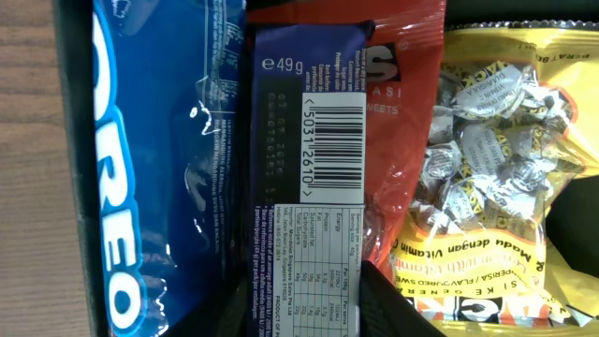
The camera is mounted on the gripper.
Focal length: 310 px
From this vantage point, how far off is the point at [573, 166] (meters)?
0.119
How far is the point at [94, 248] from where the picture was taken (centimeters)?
8.9
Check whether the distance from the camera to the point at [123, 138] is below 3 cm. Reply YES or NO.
NO
